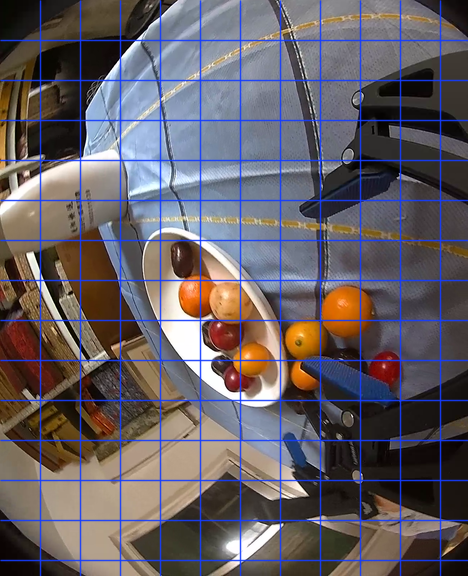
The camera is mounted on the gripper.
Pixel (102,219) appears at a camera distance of 32 cm.
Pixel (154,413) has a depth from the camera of 140 cm.
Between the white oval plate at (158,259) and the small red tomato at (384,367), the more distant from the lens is the white oval plate.
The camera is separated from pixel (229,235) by 21 cm.
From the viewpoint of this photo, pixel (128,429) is 125 cm away.
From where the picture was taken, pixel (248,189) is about 17 cm away.
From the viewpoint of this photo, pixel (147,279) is 32 cm away.
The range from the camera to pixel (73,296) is 94 cm.
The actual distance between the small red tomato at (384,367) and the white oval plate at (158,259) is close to 29 cm.
